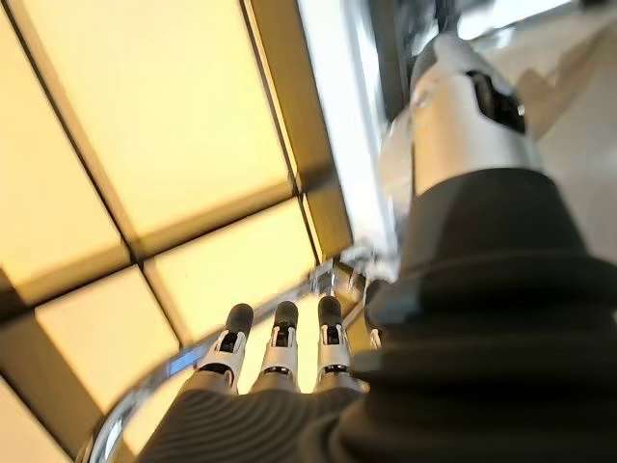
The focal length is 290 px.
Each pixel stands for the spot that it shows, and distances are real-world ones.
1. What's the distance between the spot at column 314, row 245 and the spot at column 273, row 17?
30.9 cm
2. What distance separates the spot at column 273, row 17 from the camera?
Maybe 36.5 cm.
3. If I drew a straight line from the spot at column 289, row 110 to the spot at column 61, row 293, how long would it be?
That's roughly 36.5 cm.
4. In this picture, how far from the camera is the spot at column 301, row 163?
43.6 cm from the camera.
